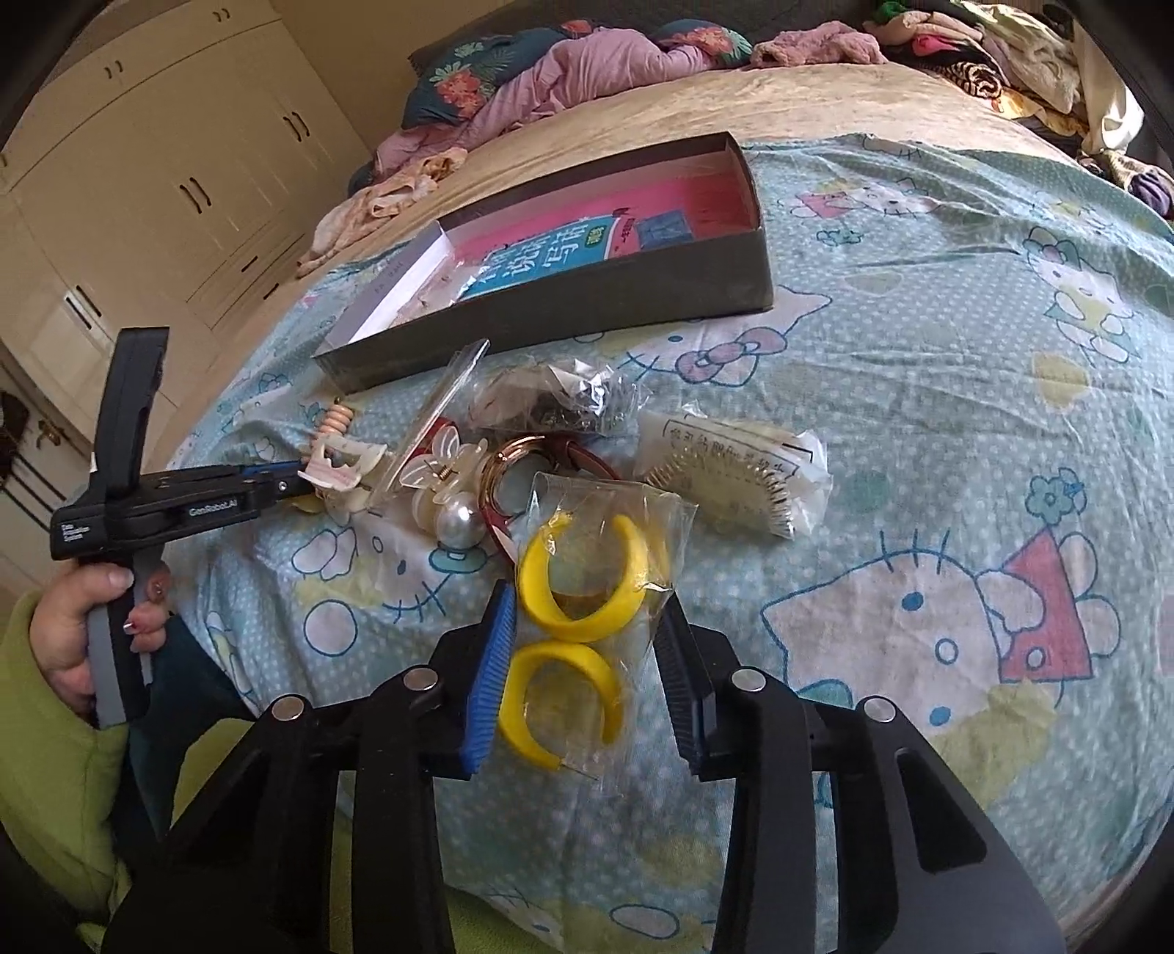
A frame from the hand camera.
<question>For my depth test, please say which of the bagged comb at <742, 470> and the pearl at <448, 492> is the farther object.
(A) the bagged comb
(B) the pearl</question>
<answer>(B) the pearl</answer>
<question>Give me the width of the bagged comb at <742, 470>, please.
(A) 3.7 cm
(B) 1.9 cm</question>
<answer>(A) 3.7 cm</answer>
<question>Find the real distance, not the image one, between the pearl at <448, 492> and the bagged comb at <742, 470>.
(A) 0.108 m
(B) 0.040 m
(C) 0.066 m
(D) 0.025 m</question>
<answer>(A) 0.108 m</answer>
